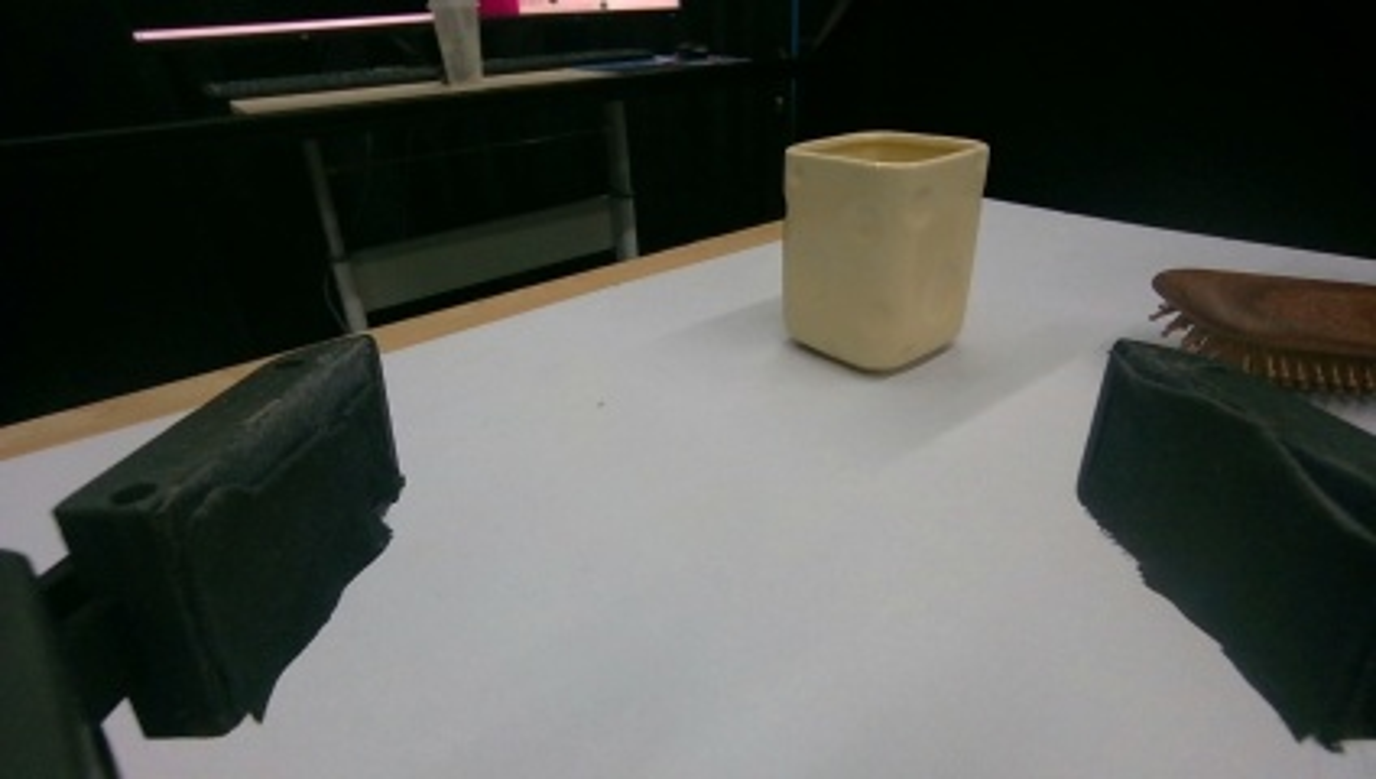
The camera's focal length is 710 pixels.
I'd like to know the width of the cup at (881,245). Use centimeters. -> around 9.8 centimeters
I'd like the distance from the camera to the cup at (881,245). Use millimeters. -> around 338 millimeters
